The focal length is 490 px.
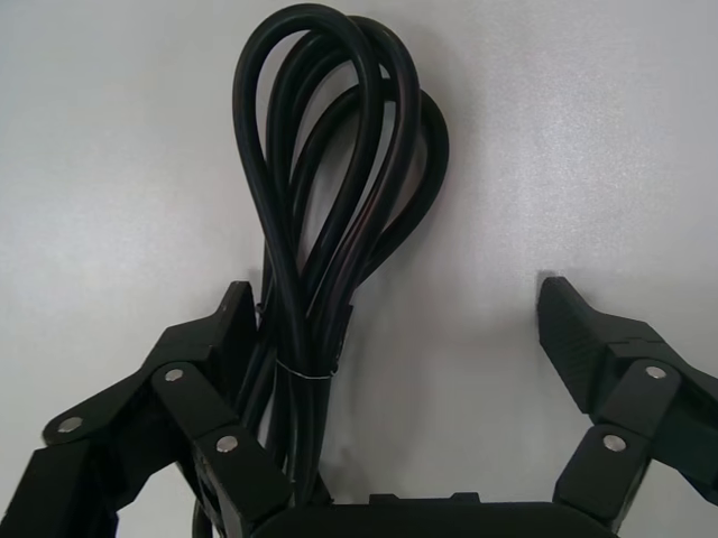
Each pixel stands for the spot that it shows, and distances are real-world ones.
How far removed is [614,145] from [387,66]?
74 mm

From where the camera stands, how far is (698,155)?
0.477 feet

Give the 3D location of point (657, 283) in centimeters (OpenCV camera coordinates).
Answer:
(9.5, 0.4, 15.3)

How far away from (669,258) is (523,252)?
1.78 inches

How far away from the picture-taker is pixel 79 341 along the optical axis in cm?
18.8

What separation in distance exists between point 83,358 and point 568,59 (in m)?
0.20

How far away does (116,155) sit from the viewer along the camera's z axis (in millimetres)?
173

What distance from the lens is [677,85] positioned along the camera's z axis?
0.14 metres

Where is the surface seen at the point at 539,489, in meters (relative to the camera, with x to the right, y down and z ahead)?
(0.063, 0.078, 0.169)

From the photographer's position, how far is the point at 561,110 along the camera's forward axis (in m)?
0.15

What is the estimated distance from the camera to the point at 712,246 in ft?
0.49

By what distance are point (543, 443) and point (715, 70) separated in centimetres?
12.8

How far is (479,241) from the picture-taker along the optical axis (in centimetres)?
15.7

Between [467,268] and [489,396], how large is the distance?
45mm

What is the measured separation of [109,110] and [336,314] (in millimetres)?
109

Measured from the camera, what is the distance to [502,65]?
0.481 ft

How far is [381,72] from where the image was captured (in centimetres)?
13.8

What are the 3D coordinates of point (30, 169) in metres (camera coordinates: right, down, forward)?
(-0.119, -0.036, 0.177)
